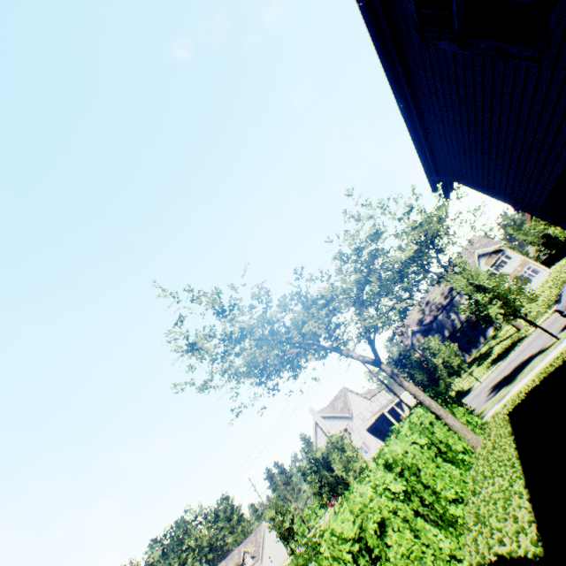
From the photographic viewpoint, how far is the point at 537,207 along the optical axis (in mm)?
7977

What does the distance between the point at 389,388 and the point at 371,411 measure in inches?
1466

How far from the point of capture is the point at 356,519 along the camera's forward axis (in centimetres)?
592

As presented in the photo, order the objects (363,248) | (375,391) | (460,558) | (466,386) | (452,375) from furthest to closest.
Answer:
1. (375,391)
2. (466,386)
3. (452,375)
4. (363,248)
5. (460,558)

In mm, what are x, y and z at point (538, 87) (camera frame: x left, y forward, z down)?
(-3955, 4387, -3036)

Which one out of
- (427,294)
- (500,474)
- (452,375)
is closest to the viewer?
(500,474)

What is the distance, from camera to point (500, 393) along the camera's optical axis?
60.2 feet

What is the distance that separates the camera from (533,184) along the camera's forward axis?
7.00 metres

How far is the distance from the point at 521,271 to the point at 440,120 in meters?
43.4

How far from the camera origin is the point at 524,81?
4445 millimetres

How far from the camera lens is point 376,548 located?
5555 mm

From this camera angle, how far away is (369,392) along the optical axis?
62688 mm

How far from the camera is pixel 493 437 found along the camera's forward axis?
1131cm

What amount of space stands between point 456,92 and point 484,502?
10005 millimetres

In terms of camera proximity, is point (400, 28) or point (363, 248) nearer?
point (400, 28)

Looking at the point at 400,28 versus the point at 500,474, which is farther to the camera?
the point at 500,474

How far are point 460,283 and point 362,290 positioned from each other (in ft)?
25.1

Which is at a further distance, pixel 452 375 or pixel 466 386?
pixel 466 386

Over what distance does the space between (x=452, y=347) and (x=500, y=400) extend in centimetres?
1168

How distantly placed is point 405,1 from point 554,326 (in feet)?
84.4

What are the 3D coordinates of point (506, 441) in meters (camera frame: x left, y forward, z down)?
(-7.56, 9.59, 5.38)

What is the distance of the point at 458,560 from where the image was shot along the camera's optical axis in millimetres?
6496

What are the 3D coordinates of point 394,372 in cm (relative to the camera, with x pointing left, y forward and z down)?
(-557, 1410, 447)
